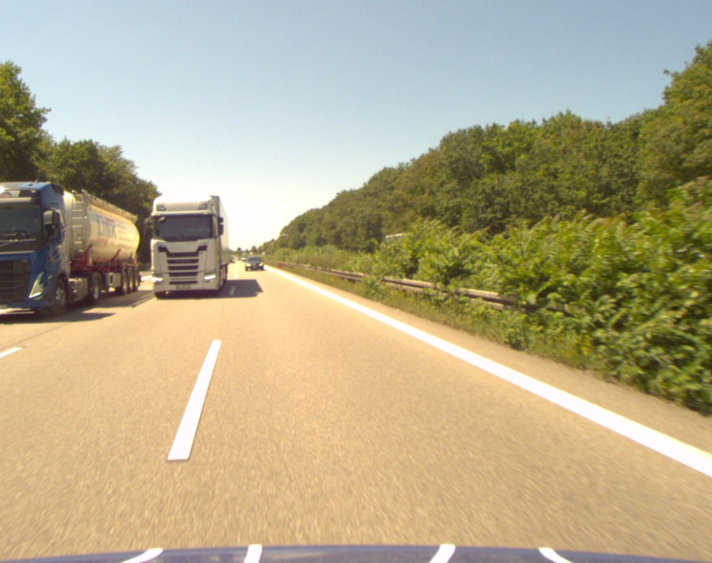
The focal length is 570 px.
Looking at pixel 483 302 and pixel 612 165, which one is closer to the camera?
pixel 483 302

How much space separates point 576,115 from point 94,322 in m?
75.3

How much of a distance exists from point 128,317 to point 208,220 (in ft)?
25.3

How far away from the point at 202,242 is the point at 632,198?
5090 centimetres

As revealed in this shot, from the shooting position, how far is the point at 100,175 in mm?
64050

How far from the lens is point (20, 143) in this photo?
37897 millimetres

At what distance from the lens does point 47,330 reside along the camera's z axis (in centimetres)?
1228

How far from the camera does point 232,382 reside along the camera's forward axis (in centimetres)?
730

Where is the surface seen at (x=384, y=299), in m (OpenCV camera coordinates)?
(0.68, 0.55, 17.80)

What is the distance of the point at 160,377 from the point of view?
24.6ft

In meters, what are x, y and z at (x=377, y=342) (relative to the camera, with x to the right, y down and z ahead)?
(0.28, 1.10, 10.52)

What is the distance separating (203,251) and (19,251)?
7610mm

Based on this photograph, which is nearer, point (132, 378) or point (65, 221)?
point (132, 378)

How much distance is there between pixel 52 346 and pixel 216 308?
23.4 feet

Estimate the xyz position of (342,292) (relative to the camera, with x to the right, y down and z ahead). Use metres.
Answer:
(-0.74, 0.43, 23.40)

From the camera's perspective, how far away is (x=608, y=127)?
69197mm

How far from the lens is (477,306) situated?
1164 cm

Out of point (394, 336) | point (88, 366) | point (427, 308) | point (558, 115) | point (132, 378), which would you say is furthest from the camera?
point (558, 115)

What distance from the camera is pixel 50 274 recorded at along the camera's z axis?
13.6 metres

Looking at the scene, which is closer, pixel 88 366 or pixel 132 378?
pixel 132 378

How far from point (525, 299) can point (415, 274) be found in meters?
7.96

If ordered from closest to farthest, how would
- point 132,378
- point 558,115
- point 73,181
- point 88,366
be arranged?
point 132,378
point 88,366
point 73,181
point 558,115

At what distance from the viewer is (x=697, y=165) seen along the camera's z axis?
41.3 metres
